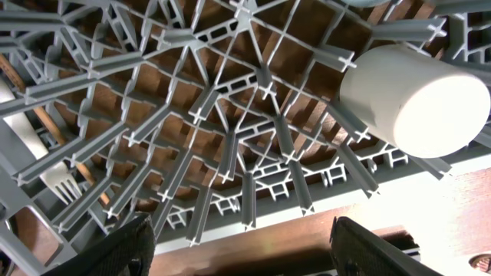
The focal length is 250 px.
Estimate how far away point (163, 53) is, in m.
0.240
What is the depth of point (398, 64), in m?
0.176
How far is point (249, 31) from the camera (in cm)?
22.0
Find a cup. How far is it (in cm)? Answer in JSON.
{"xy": [414, 100], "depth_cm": 15.0}
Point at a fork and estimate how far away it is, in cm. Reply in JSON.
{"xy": [54, 176], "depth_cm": 27.3}
